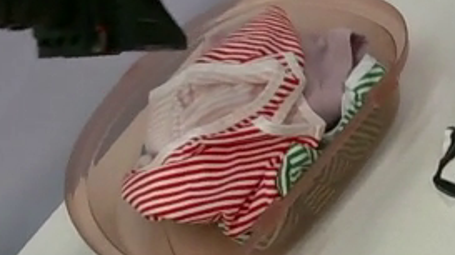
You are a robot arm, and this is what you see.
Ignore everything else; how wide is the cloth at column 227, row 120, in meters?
~0.259 meters.
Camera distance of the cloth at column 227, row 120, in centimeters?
~70.3 centimeters.
